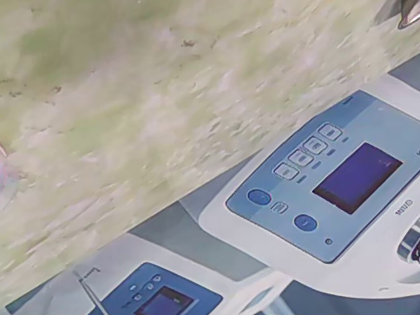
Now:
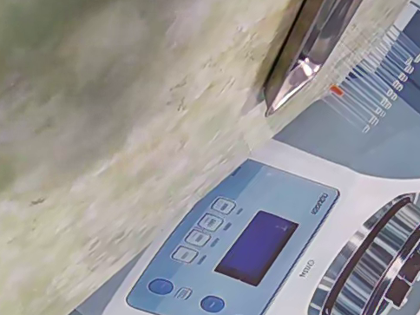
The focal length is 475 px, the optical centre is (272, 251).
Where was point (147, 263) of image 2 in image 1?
[249, 172]
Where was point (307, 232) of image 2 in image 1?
[410, 172]
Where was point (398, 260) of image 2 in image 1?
out of view
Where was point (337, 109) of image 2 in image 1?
out of view
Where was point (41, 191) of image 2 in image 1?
[193, 31]
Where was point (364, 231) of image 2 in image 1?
out of view
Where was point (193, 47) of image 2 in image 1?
out of view
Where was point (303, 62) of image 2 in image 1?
out of view
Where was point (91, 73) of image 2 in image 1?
out of view
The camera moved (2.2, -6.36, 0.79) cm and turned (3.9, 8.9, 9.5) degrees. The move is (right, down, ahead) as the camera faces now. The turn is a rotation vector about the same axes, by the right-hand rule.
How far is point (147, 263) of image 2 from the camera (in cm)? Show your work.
Same point in image 1: (249, 172)
Lens distortion: small
With the camera's turn undone = (249, 172) rotated by (-3.9, -8.9, -9.5) degrees = (164, 215)
Parallax in y = 215 − 263 = -48 px
Pixels from centre = 215 − 251 = -36 px
Depth = (focal length × move down − pixels from centre × move ahead) ÷ parallax = (475 × (-6.36) − (-36) × 0.79) ÷ (-48) = (-3021 − (-28.44)) ÷ (-48) = -2992.56 ÷ (-48) = 62.3 cm
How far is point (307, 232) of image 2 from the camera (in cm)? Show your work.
Same point in image 1: (410, 172)
Lens distortion: small
With the camera's turn undone = (410, 172) rotated by (-3.9, -8.9, -9.5) degrees = (321, 192)
Parallax in y = 192 − 232 = -40 px
Pixels from centre = 192 − 251 = -59 px
Depth = (focal length × move down − pixels from centre × move ahead) ÷ parallax = (475 × (-6.36) − (-59) × 0.79) ÷ (-40) = (-3021 − (-46.61)) ÷ (-40) = -2974.39 ÷ (-40) = 74.4 cm
